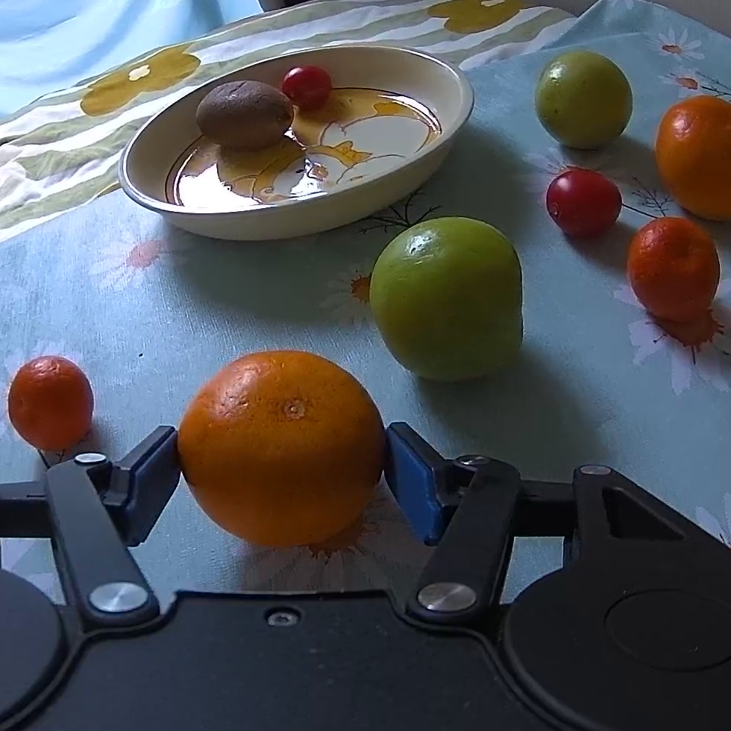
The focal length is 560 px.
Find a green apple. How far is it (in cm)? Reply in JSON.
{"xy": [447, 283], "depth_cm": 16.2}
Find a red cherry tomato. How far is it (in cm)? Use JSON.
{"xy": [583, 203], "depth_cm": 20.7}
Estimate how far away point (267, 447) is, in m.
0.128
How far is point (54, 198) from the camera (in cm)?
81.9
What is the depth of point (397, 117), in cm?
31.6
